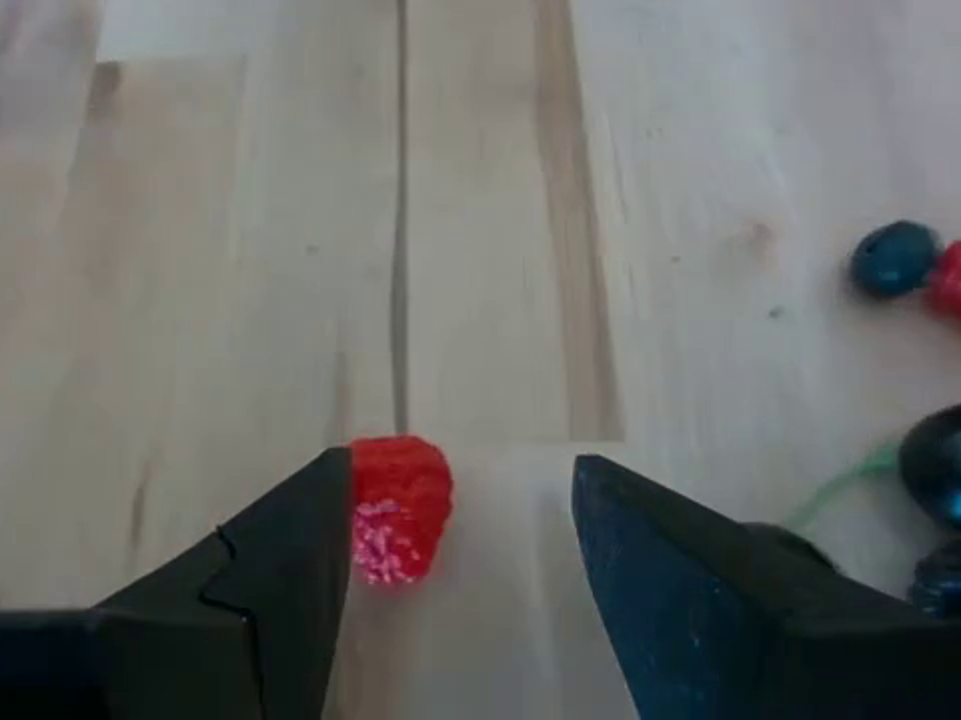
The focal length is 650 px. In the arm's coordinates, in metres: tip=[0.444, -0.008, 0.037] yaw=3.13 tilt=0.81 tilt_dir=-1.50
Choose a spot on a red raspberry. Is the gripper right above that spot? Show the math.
Red raspberry: pixel (399, 509)
Where the gripper would land: (466, 507)
Offset right in the picture ≈ -0.012 m
Offset up in the picture ≈ -0.003 m
Picture right, in the arm's axes = (cos(yaw), sin(yaw)) = (cos(3.13), sin(3.13)) = (-1.000, 0.012)
Picture up, in the arm's axes = (-sin(yaw), cos(yaw)) = (-0.012, -1.000)
Move = offset right × picture right + offset up × picture up = -0.012 × (-1.000, 0.012) + (-0.003) × (-0.012, -1.000) = (0.012, 0.003) m
Target = tip + move = (0.444, -0.008) + (0.012, 0.003) = (0.456, -0.005) m
Distance to move = √(0.012² + 0.003²) = 0.012 m
Lined up (within 0.02 m)? 0.012 < 0.02, so yes
